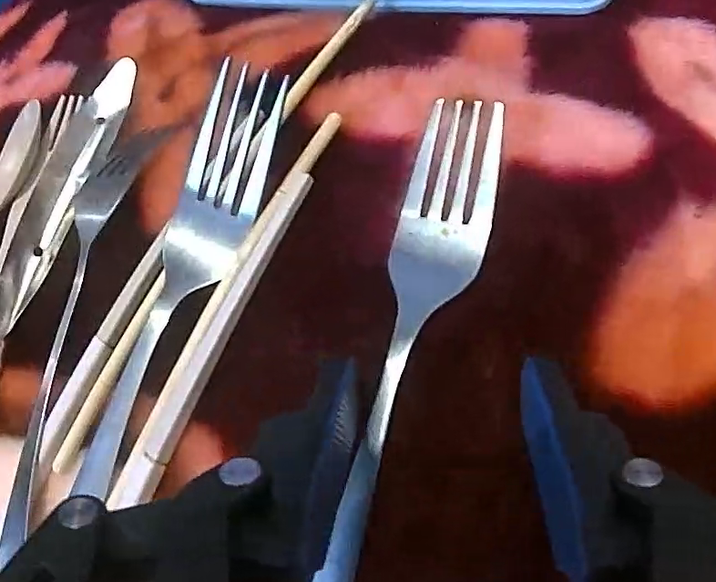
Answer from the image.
Between pixel (83, 294) and pixel (679, 462), the nearer to the camera turns out to be pixel (679, 462).
Between pixel (154, 9) and the steel fork located at (407, 274), the nearer to the camera turns out to be the steel fork located at (407, 274).
Between pixel (316, 238) and pixel (32, 121), the nearer to the camera turns out to be pixel (316, 238).
In camera coordinates, pixel (240, 241) has a depth of 152 millimeters.
The camera sees pixel (416, 236) at a depth of 144 millimeters.
